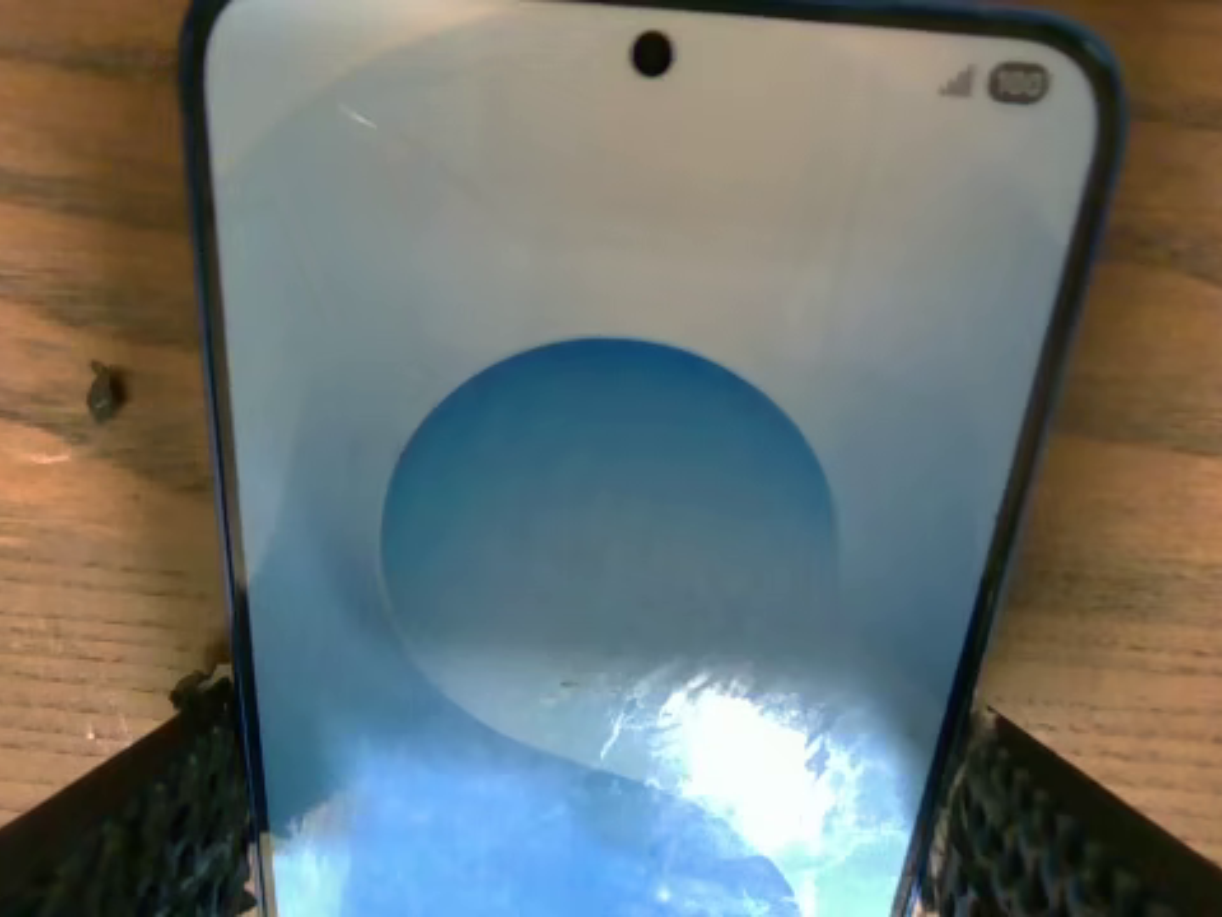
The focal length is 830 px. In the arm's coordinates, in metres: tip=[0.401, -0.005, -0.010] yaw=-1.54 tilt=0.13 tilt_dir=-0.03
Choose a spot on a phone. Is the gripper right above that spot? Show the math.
Phone: pixel (647, 253)
Where the gripper would land: (598, 752)
Offset right in the picture: about 0.004 m
Offset up in the picture: about 0.057 m
Picture right, in the arm's axes = (cos(yaw), sin(yaw)) = (cos(-1.54), sin(-1.54)) = (0.031, -1.000)
Picture up, in the arm's axes = (-sin(yaw), cos(yaw)) = (1.000, 0.031)
Move = offset right * picture right + offset up * picture up = 0.004 * (0.031, -1.000) + 0.057 * (1.000, 0.031) = (0.057, -0.002) m
Target = tip + move = (0.401, -0.005) + (0.057, -0.002) = (0.458, -0.007) m
Distance to move = sqrt(0.057^2 + (-0.002)^2) = 0.057 m
Lined up (within 0.02 m)? 0.057 >= 0.02, so no
